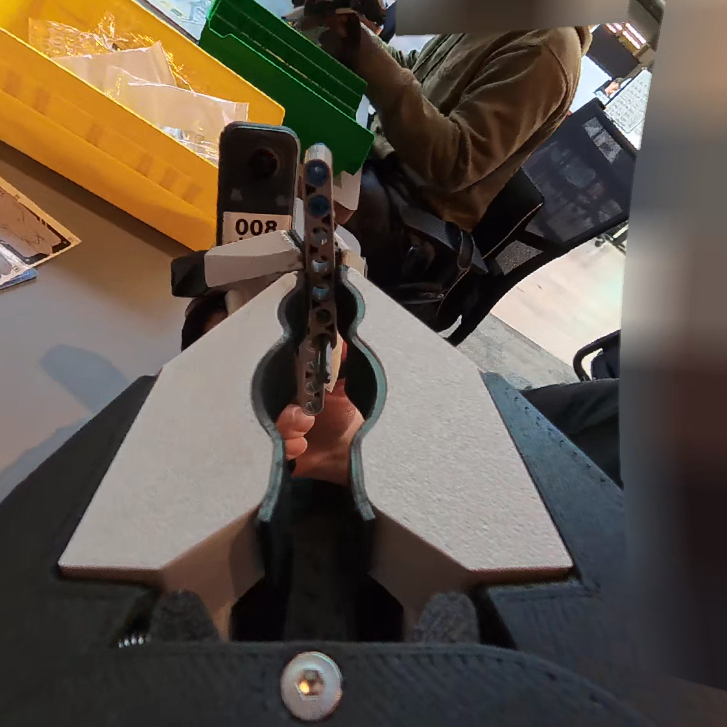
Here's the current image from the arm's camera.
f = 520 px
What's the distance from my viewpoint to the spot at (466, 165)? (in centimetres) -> 100.8 cm
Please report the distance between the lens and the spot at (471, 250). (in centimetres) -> 106.6 cm
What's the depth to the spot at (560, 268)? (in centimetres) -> 387.1 cm
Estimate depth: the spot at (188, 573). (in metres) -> 0.066 m
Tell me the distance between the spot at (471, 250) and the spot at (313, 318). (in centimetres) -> 98.1 cm
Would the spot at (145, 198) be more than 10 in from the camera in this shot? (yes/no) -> yes
